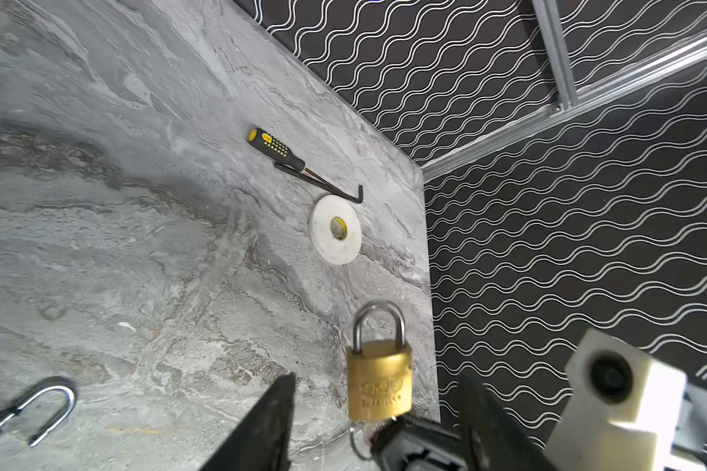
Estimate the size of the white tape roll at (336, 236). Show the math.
True size ≈ 11.9 cm
Edges: (329, 195), (340, 264)
Size in the image = sqrt((340 - 329)^2 + (264 - 195)^2) = 70 px
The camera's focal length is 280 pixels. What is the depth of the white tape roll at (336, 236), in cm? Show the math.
Depth = focal length * true size / size in the image = 280 * 11.9 / 70 = 47.6 cm
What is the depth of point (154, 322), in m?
0.282
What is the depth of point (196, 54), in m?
0.383
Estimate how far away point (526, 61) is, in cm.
58.8
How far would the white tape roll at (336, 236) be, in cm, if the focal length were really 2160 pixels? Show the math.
Depth = focal length * true size / size in the image = 2160 * 11.9 / 70 = 367.2 cm
